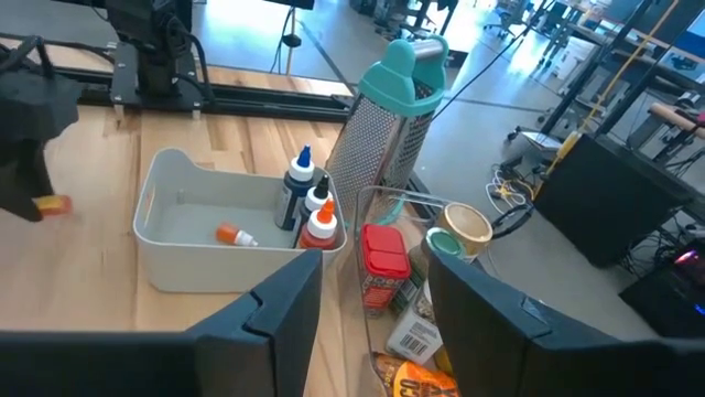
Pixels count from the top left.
- camera depth of pixel (303,247): 0.36 metres
- pixel (303,247) to pixel (599,268) dist: 2.42 metres
- estimated depth of pixel (499,242): 2.08 metres
- pixel (329,70) depth value: 3.15 metres
